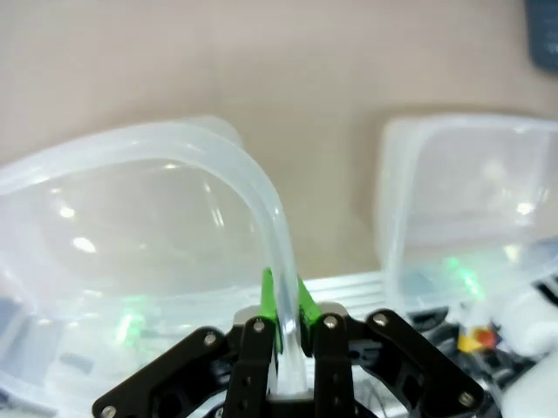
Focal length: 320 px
How far is the surface at (248,407) from me, looking through this camera?
3.0 in
From this vantage point, how far off is the surface at (361,276)?
16.2 in
Which one is more in the foreground, the surface at (50,204) or the surface at (385,317)?
the surface at (385,317)
distance from camera to the surface at (44,36)?
9.3 in
How far off is the surface at (180,115) from whoever took this picture?
11.7 in
